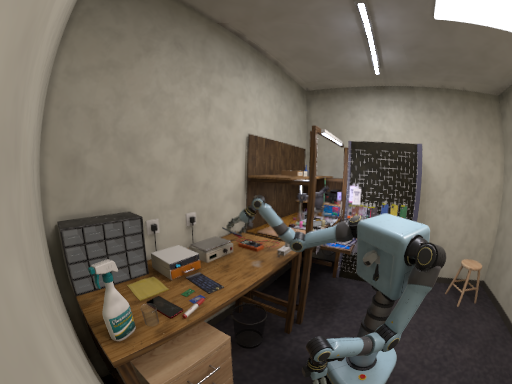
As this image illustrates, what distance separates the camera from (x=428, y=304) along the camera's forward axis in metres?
1.592

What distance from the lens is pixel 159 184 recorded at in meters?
1.158

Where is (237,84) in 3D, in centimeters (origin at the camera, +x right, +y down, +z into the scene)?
(-15.2, -88.4, 162.9)

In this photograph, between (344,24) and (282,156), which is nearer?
(344,24)

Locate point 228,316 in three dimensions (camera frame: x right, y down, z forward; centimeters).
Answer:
(-25.2, 113.9, 174.9)

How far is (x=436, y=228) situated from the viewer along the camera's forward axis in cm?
200.9

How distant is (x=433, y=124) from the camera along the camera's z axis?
193.9 centimetres

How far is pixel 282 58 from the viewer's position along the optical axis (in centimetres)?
194.2

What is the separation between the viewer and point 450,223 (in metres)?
1.894

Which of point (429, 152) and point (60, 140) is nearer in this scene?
point (60, 140)

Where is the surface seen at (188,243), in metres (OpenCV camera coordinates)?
(-0.450, 0.343, 1.370)

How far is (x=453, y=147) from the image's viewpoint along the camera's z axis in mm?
1816

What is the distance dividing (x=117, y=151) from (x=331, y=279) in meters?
2.595

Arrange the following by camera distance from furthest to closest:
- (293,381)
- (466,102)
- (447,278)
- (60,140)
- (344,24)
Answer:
(447,278) > (466,102) > (344,24) > (293,381) > (60,140)

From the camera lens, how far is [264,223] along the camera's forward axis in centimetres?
210.2

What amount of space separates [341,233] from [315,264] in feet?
6.901

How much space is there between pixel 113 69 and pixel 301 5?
4.147ft

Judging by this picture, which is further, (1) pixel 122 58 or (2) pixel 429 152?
(2) pixel 429 152

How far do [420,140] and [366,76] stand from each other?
3.345ft

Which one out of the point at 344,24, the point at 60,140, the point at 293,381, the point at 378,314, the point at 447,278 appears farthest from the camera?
the point at 447,278

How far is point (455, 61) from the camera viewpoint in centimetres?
116.5

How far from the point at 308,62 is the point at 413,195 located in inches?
72.66

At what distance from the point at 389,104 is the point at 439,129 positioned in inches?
28.70
